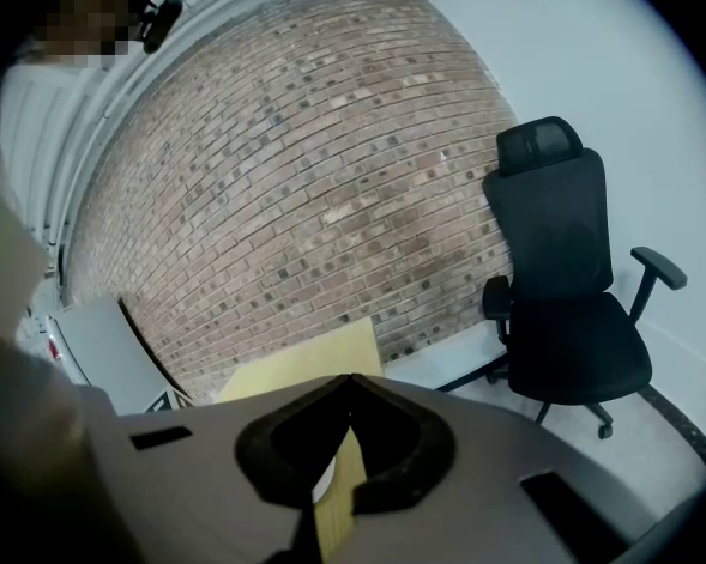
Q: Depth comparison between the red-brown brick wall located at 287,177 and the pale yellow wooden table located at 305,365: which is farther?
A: The red-brown brick wall
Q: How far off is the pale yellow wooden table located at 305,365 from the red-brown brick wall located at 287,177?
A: 0.671 m
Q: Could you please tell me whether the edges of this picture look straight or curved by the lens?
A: The lens bends the scene noticeably, and the corners are darkened.
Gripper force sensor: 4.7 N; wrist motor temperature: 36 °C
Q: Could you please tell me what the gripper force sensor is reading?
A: The gripper force sensor is reading 4.7 N.
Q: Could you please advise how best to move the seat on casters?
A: Roll it gently, pushing on the backrest
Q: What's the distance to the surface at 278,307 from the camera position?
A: 0.776 m
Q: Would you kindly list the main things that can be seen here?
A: Office chair, brick wall, pale yellow surface, white walls, gripper
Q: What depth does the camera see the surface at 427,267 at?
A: 0.729 m
